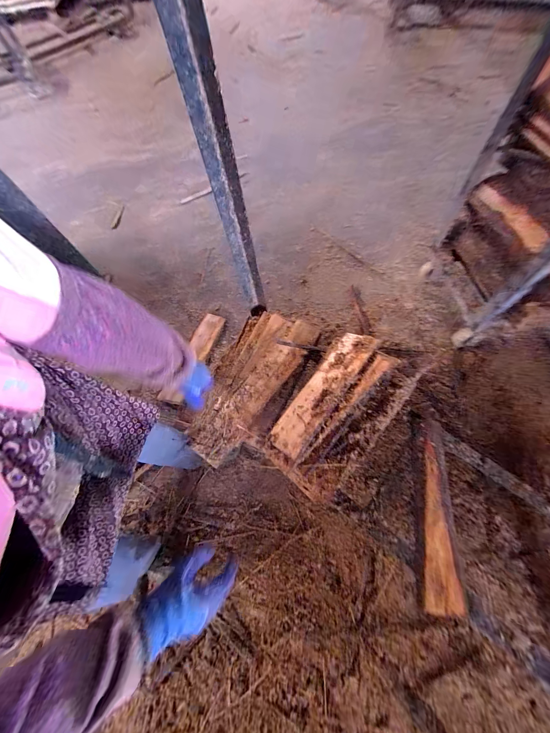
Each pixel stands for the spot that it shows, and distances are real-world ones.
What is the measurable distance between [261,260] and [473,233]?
39.11 inches

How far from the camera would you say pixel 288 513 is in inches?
40.73

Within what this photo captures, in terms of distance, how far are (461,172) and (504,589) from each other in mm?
1977

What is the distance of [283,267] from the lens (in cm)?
152.9

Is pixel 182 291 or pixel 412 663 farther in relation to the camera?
pixel 182 291

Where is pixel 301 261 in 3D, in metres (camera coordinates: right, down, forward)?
(0.146, -0.576, 1.517)

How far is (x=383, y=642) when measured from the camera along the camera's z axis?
87.0 cm

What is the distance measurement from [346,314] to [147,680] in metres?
1.538

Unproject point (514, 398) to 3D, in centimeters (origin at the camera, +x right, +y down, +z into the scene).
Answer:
(99.5, 13.4, 115.1)

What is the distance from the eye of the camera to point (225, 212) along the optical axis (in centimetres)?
72.1

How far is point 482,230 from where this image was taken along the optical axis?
3.499ft

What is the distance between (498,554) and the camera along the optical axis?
943 mm

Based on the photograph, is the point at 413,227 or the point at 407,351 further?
the point at 413,227

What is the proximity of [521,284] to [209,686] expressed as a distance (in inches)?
62.12

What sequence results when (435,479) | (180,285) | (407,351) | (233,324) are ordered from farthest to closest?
1. (180,285)
2. (233,324)
3. (407,351)
4. (435,479)

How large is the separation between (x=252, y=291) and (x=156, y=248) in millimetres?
1091

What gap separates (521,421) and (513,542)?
449 mm

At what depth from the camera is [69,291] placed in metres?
0.286

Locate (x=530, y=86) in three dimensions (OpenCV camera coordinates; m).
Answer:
(0.775, -0.851, 0.841)

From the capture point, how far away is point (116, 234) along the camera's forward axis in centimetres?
178.0

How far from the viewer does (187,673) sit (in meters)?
0.887

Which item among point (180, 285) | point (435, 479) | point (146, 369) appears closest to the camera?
point (146, 369)

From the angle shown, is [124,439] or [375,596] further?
[375,596]
